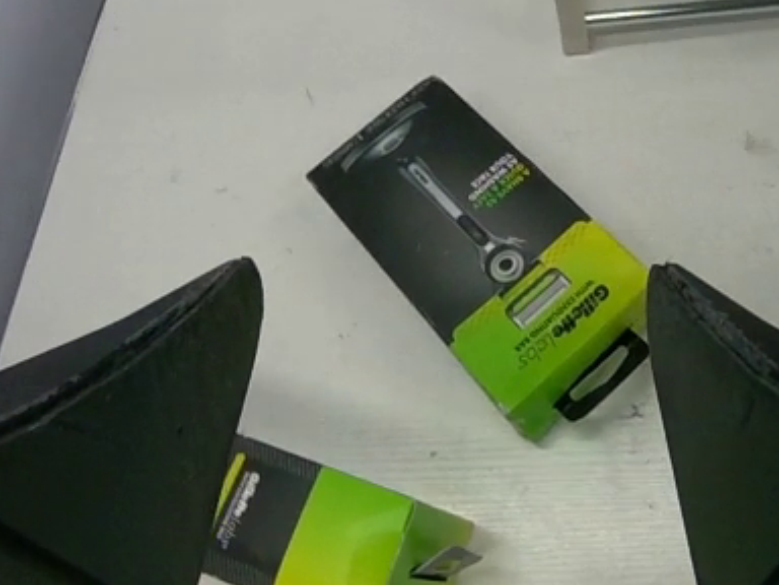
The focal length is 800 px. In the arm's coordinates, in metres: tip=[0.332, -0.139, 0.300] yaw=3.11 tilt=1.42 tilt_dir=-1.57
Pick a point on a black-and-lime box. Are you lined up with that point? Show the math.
Black-and-lime box: pixel (520, 281)
Where the gripper would land if lowered vertically: (589, 510)
Gap right in the image: about -0.024 m
Gap up in the image: about 0.099 m
Image right, in the arm's axes = (cos(yaw), sin(yaw)) = (cos(3.11), sin(3.11)) = (-1.000, 0.032)
Image up, in the arm's axes = (-sin(yaw), cos(yaw)) = (-0.032, -1.000)
Move = gap right * image right + gap up * image up = -0.024 * (-1.000, 0.032) + 0.099 * (-0.032, -1.000) = (0.021, -0.100) m
Target = tip + move = (0.332, -0.139) + (0.021, -0.100) = (0.353, -0.239) m
Length of the move = sqrt(0.021^2 + (-0.100)^2) = 0.102 m
Lined up (within 0.02 m)? 0.102 >= 0.02, so no
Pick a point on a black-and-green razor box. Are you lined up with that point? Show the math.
Black-and-green razor box: pixel (335, 549)
Where the gripper would land if lowered vertically: (589, 510)
Gap right in the image: about -0.091 m
Gap up in the image: about -0.027 m
Image right, in the arm's axes = (cos(yaw), sin(yaw)) = (cos(3.11), sin(3.11)) = (-1.000, 0.032)
Image up, in the arm's axes = (-sin(yaw), cos(yaw)) = (-0.032, -1.000)
Move = gap right * image right + gap up * image up = -0.091 * (-1.000, 0.032) + (-0.027) * (-0.032, -1.000) = (0.092, 0.024) m
Target = tip + move = (0.332, -0.139) + (0.092, 0.024) = (0.424, -0.115) m
Length of the move = sqrt(0.092^2 + 0.024^2) = 0.095 m
Lined up (within 0.02 m)? 0.095 >= 0.02, so no
